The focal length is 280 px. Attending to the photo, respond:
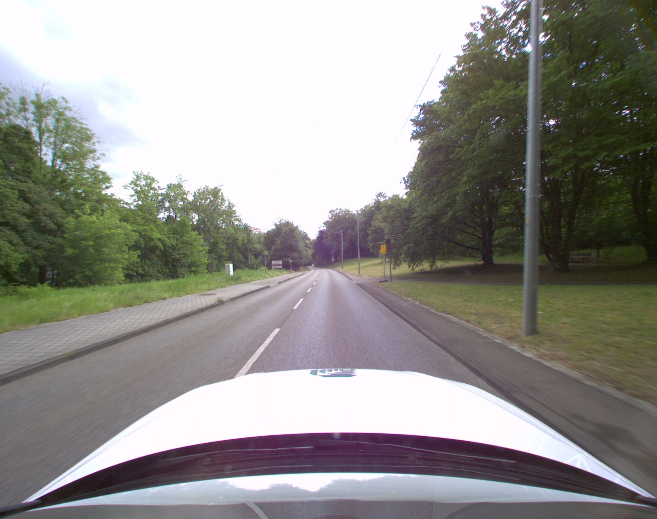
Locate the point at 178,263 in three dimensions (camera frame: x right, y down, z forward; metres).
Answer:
(-20.96, 0.60, 39.32)

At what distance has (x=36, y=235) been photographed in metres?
20.8

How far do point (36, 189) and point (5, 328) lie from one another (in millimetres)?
19757

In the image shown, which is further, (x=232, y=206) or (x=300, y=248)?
(x=300, y=248)

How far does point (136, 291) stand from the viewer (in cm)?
1401

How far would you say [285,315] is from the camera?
854 cm

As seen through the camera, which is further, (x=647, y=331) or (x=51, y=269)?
(x=51, y=269)

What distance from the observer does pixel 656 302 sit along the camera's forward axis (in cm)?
573

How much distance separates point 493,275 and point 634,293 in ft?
38.6

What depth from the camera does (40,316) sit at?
7.68 metres

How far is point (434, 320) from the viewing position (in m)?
6.82

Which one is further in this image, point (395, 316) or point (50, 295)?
point (50, 295)

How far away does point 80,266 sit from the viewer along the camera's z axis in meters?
21.3

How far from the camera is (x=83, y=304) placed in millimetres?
9133

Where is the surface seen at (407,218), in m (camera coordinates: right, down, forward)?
(6.70, -3.43, 23.69)

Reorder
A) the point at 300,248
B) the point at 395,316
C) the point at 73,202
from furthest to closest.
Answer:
the point at 300,248 > the point at 73,202 > the point at 395,316

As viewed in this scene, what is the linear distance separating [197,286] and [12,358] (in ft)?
44.7

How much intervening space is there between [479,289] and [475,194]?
912cm

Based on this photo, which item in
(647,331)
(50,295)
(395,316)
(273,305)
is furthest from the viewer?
(50,295)

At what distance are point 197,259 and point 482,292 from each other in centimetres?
4376

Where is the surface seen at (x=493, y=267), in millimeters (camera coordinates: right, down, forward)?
(13273, 663, 22482)

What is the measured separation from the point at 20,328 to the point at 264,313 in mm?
6009

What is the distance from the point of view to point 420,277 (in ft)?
76.3
